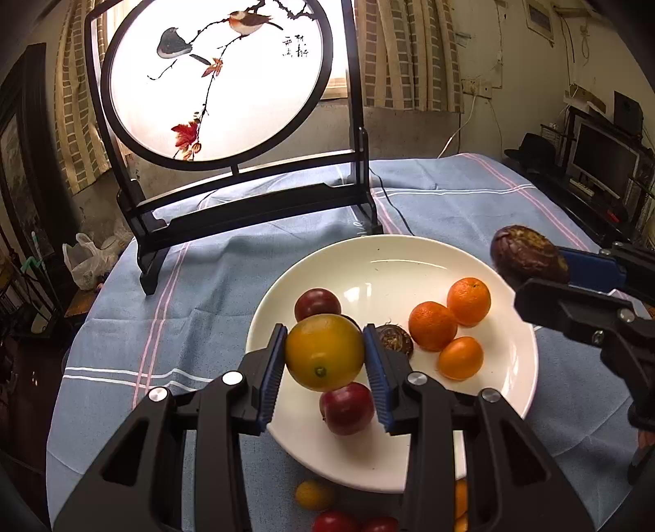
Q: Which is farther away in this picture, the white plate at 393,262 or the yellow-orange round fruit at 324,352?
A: The white plate.
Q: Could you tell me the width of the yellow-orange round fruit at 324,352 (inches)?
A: Around 1.3 in across.
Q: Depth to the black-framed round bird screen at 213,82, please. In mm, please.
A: Somewhere near 218 mm.
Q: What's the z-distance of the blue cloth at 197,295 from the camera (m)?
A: The camera is 0.285 m from the blue cloth at 197,295.
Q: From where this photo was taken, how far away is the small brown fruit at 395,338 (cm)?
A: The small brown fruit at 395,338 sits about 19.1 cm away.
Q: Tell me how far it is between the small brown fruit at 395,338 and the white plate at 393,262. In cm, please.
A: roughly 11.3 cm
